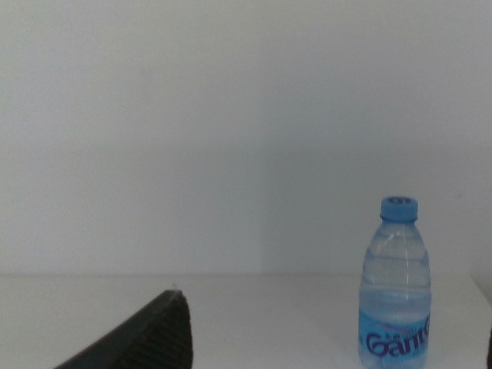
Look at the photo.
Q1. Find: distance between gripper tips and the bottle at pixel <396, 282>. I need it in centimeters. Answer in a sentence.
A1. Right now, the bottle at pixel <396, 282> is 31.2 centimetres from the gripper tips.

